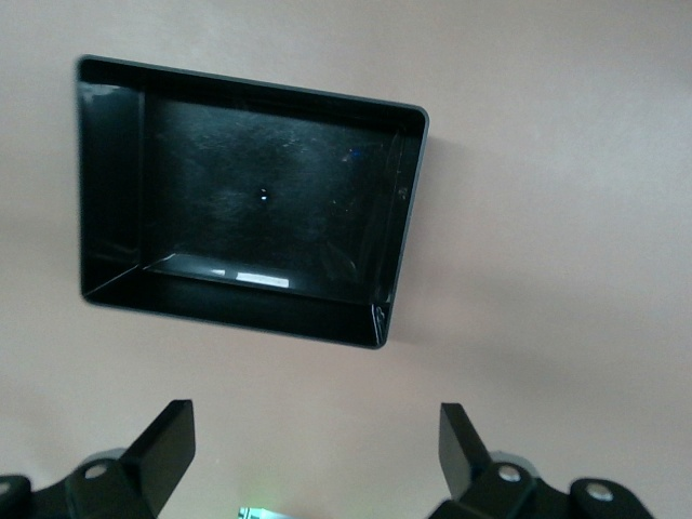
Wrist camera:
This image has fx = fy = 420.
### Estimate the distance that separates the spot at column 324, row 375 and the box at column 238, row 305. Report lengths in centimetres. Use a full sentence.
The real-world distance between the spot at column 324, row 375 and the box at column 238, row 305 is approximately 15.9 cm.

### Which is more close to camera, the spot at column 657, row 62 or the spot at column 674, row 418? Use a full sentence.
Between the spot at column 657, row 62 and the spot at column 674, row 418, the one that comes first in depth is the spot at column 657, row 62.

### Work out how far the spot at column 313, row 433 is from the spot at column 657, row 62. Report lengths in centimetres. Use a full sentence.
The spot at column 657, row 62 lies at a distance from the spot at column 313, row 433 of about 60.6 cm.

